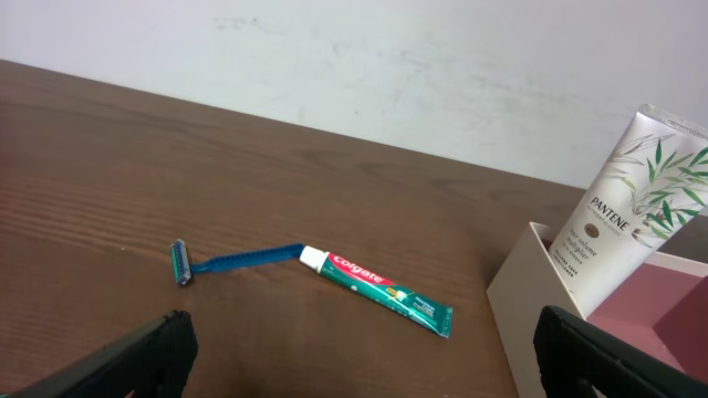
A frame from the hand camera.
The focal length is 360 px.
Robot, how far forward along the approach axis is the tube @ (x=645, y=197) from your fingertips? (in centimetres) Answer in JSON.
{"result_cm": 14.0}
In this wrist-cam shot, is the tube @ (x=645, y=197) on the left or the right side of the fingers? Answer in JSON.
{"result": "right"}
